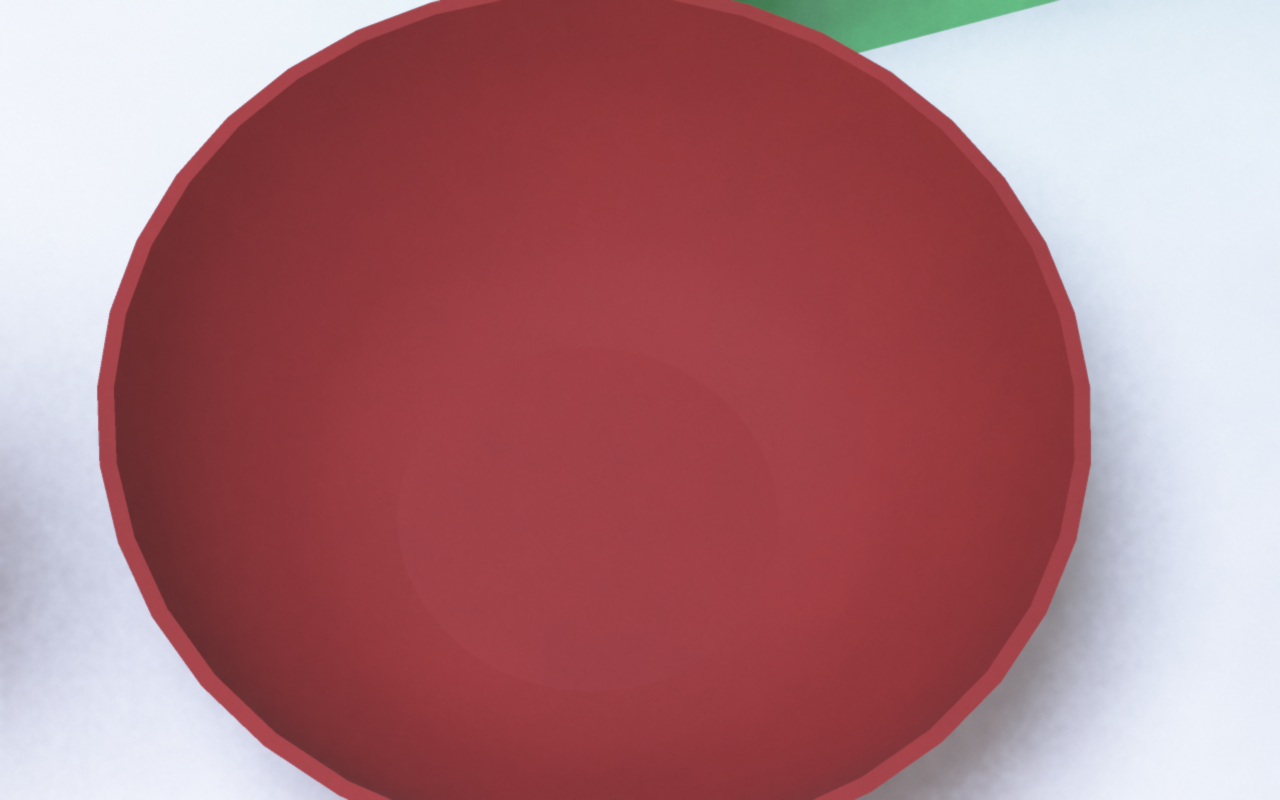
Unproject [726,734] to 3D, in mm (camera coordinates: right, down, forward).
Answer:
(16, 62, 562)

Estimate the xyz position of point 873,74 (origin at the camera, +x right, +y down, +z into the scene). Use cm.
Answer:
(4.4, -6.2, 57.7)

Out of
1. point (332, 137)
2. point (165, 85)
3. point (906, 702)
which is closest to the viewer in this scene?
point (906, 702)

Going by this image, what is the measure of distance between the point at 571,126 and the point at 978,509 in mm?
112

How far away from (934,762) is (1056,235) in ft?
0.396

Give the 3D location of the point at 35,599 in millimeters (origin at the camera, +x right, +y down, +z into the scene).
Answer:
(-115, 38, 580)

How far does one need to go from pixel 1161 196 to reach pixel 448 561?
0.561 ft

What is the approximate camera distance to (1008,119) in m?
0.642

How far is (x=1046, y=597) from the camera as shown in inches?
20.78

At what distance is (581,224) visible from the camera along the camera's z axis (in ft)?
1.994

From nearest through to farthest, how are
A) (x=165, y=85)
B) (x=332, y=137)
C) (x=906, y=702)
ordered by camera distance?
(x=906, y=702) < (x=332, y=137) < (x=165, y=85)

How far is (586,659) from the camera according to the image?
575mm

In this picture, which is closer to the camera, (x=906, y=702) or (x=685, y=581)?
(x=906, y=702)

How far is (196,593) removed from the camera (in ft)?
1.770

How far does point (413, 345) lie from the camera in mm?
601

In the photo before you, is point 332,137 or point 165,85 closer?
point 332,137

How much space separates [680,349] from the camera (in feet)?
1.990

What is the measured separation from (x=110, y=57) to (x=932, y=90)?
174 millimetres

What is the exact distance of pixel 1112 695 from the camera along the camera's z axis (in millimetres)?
581

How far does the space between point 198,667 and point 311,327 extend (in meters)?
0.096

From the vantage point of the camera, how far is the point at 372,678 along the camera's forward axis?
1.847 feet

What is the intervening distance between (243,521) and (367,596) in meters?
0.029
